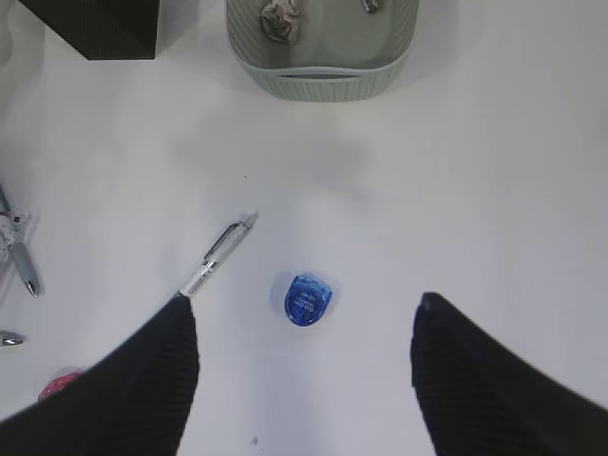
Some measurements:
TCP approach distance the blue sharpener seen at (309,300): 9 inches
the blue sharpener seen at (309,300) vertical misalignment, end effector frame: down 6 inches
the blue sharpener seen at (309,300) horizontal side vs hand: right
